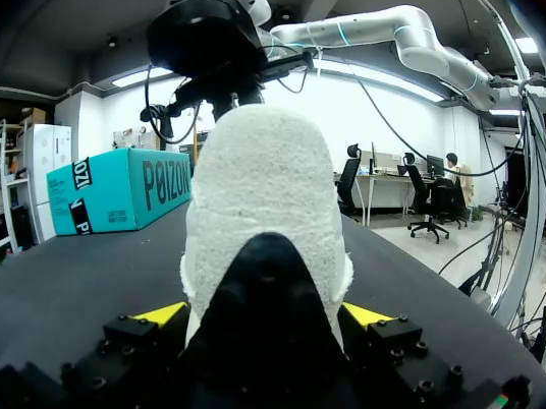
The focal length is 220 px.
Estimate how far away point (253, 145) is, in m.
0.067
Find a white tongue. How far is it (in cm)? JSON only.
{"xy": [263, 171], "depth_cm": 6.8}
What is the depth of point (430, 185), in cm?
212.7
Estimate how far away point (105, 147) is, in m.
2.878
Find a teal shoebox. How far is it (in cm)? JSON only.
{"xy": [120, 189], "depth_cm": 33.0}
